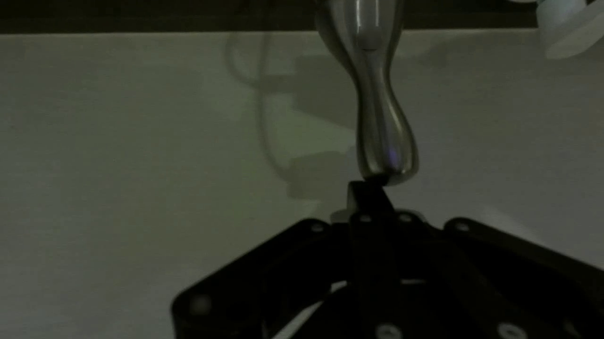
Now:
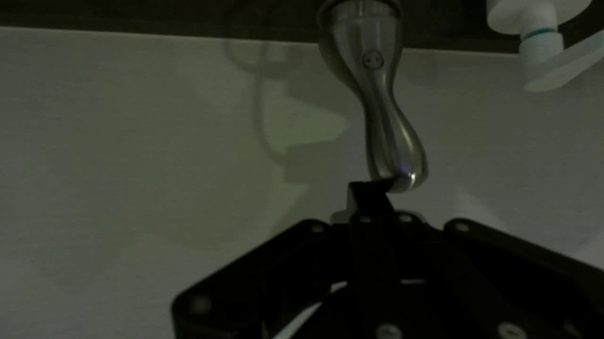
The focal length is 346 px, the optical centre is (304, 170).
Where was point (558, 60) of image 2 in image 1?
[581, 16]
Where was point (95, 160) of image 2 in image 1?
[98, 163]
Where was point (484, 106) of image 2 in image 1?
[501, 85]
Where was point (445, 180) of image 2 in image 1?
[464, 166]
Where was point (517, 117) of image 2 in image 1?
[538, 95]
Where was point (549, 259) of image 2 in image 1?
on the gripper
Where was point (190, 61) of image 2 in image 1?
[190, 57]
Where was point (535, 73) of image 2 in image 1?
[557, 35]
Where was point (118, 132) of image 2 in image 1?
[120, 133]
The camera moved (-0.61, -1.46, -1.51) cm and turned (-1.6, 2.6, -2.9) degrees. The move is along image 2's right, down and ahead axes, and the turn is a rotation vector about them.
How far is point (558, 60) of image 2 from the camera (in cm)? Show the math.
In image 1: (581, 16)
Lens distortion: small
Without the rotation = (581, 16) rotated by (1.6, -2.6, 2.9) degrees = (567, 23)
Disparity in y = 23 - 60 = -37 px
Pixels from centre = 23 - 170 = -147 px
Depth = (focal length * move down - pixels from centre * move ahead) / disparity = (346 * (-1.46) - (-147) * (-1.51)) / (-37) = (-505.16 - 221.97) / (-37) = -727.13 / (-37) = 19.7 cm
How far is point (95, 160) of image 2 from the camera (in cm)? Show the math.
In image 1: (98, 163)
Lens distortion: small
Without the rotation = (98, 163) rotated by (1.6, -2.6, 2.9) degrees = (77, 142)
Disparity in x = 77 - 95 = -18 px
Pixels from centre = 77 - 304 = -227 px
Depth = (focal length * move right - pixels from centre * move ahead) / disparity = (346 * (-0.61) - (-227) * (-1.51)) / (-18) = (-211.06 - 342.77) / (-18) = -553.83 / (-18) = 30.8 cm
